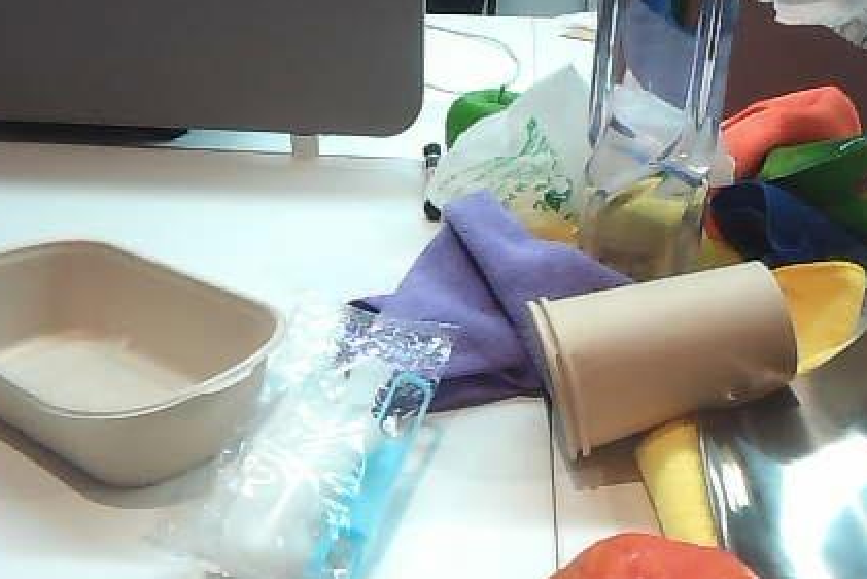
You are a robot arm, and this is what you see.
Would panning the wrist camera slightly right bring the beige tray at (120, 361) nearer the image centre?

no

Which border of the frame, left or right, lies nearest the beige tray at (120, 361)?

left

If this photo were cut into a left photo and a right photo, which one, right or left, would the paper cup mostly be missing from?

left

